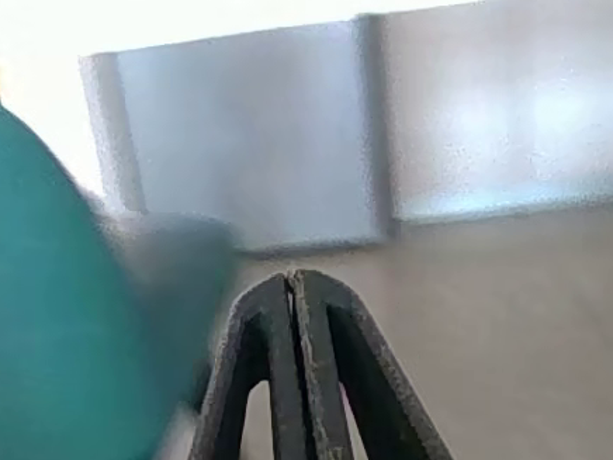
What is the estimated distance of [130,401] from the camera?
562 mm

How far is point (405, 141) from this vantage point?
2.445m

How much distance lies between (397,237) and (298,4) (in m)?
1.975

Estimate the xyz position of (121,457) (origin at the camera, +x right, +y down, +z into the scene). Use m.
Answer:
(-0.122, 0.149, 0.575)

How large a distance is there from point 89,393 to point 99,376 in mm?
12

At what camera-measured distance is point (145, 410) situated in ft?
1.903

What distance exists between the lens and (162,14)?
0.501 meters

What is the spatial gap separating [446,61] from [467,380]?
94.5cm

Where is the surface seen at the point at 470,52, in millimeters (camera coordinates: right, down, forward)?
(398, -432, 2359)

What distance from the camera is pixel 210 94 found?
2287mm

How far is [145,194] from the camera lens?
236.7 centimetres

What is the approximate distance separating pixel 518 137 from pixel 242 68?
0.739 metres

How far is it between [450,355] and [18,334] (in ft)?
4.696

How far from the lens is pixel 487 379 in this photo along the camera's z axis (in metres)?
1.726

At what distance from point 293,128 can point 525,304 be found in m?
0.728

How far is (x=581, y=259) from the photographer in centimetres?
217.4

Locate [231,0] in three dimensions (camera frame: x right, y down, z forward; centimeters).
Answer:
(-4.2, -12.1, 49.9)

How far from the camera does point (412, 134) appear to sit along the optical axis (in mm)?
2438
